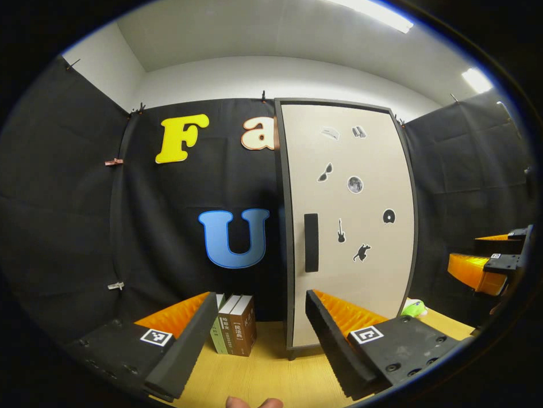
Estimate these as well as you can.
1. Find the distance between pixel 278,102 and the camera.
about 46.0 centimeters
2. Find the distance between pixel 257,304 and the camera.
about 80.9 centimeters
3. Find the distance between pixel 347,84 and the camera.
about 101.0 centimeters
4. Find the distance between pixel 377,294 and the camera.
about 40.6 centimeters
